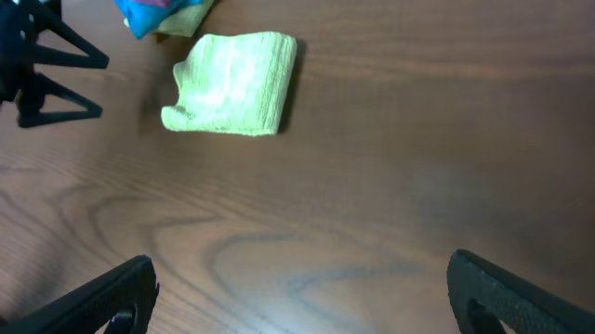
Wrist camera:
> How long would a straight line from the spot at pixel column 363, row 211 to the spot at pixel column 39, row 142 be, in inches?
around 22.6 in
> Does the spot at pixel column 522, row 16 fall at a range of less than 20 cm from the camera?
no
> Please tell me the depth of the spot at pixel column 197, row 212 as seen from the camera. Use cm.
around 33.4 cm
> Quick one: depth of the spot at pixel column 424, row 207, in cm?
around 25.0 cm
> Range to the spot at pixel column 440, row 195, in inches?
around 9.8 in
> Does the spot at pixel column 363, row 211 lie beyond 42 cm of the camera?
no
